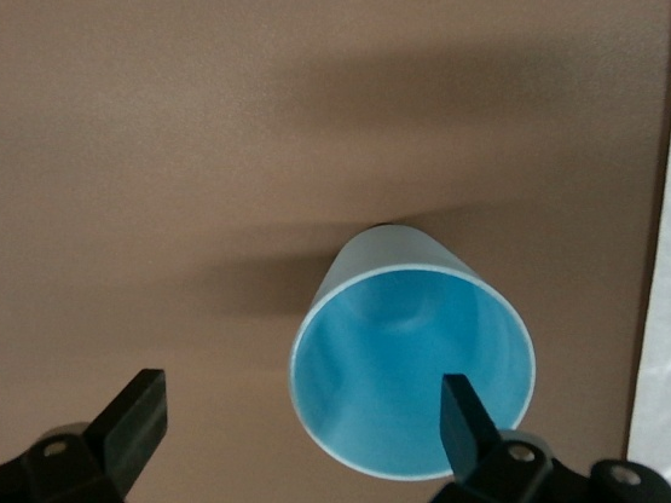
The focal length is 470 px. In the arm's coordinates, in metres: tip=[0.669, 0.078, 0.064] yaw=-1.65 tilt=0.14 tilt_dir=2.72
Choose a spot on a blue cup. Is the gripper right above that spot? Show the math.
Blue cup: pixel (400, 316)
Where the gripper would land: (304, 395)
Offset right in the picture ≈ 0.040 m
Offset up in the picture ≈ -0.001 m
Picture right, in the arm's axes = (cos(yaw), sin(yaw)) = (cos(-1.65), sin(-1.65)) = (-0.079, -0.997)
Picture up, in the arm's axes = (-sin(yaw), cos(yaw)) = (0.997, -0.079)
Move = offset right · picture right + offset up · picture up = 0.040 · (-0.079, -0.997) + (-0.001) · (0.997, -0.079) = (-0.004, -0.040) m
New position = tip + move = (0.669, 0.078) + (-0.004, -0.040) = (0.665, 0.038) m
Distance to move = √((-0.004)² + (-0.040)²) = 0.040 m
Lined up (within 0.02 m)? 0.040 ≥ 0.02, so no
